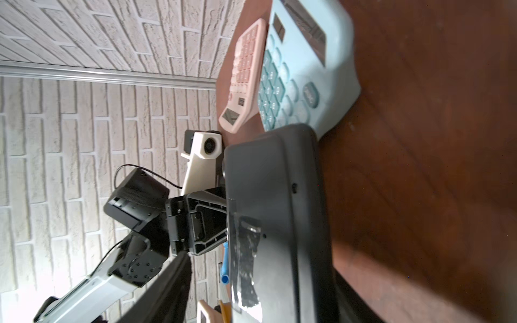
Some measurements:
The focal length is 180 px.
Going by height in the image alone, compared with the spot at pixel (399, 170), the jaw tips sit lower.
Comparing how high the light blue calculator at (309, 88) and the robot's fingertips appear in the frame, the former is higher.
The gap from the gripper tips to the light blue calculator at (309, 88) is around 3.9 inches.
